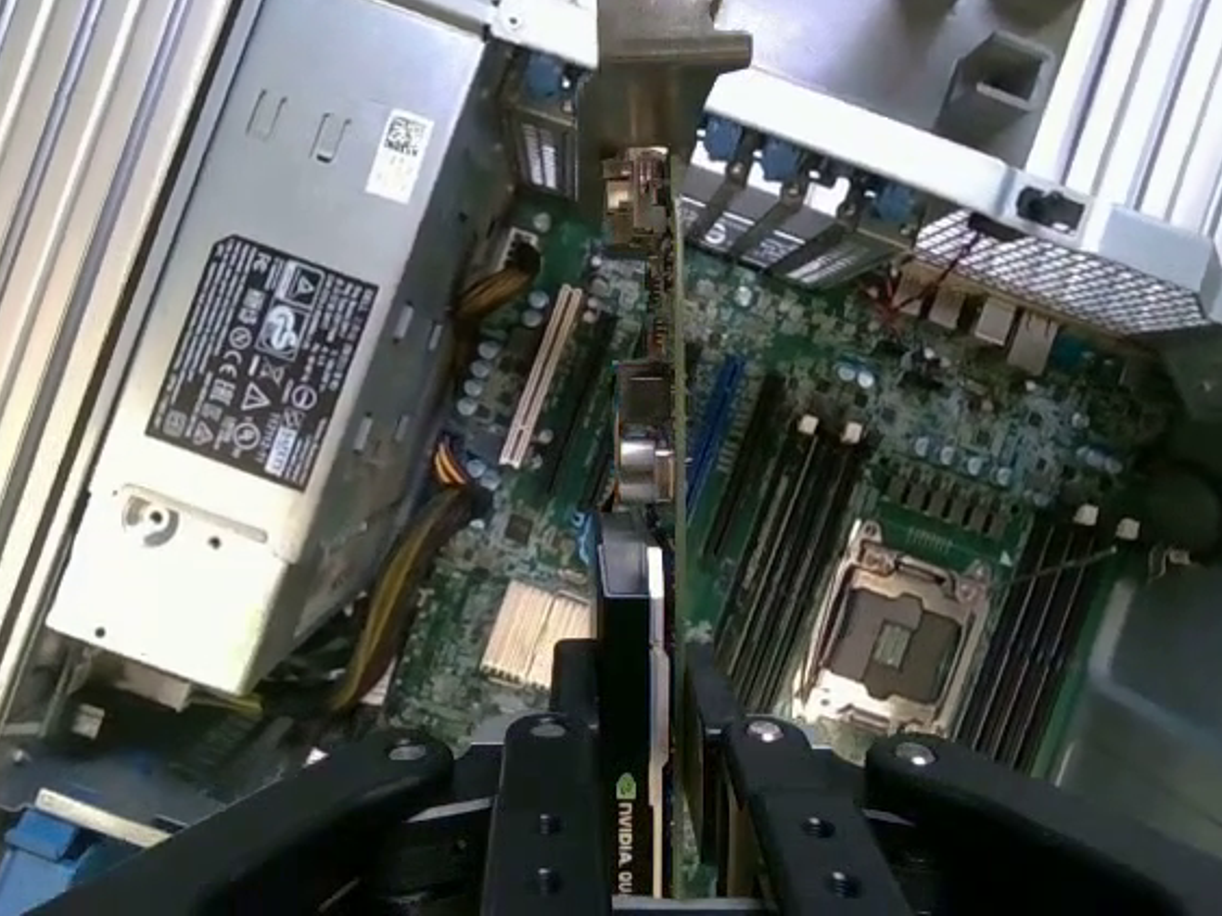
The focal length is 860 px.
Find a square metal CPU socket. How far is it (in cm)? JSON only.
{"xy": [895, 639], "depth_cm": 39.6}
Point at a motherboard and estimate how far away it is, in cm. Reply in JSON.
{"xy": [910, 465], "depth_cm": 39.8}
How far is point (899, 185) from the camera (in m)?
0.270
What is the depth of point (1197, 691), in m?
0.340
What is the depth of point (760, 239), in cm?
34.6
